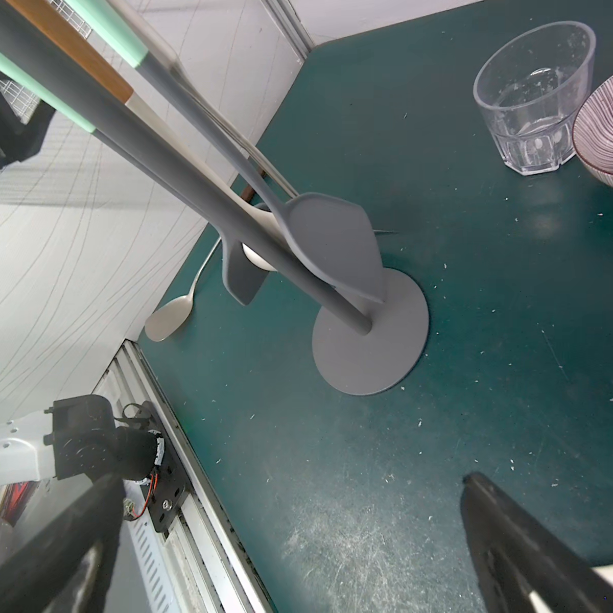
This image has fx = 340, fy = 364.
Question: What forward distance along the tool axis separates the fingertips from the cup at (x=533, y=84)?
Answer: 30.9cm

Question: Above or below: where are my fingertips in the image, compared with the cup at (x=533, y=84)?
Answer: below

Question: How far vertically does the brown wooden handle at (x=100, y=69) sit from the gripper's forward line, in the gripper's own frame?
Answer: 10.8cm up

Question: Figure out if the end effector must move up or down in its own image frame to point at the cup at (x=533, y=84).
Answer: up

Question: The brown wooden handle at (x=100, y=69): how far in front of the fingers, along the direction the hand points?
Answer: 15.0cm

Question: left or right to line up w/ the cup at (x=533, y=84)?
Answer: right

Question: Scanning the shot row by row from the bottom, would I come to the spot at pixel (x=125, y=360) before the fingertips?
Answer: no

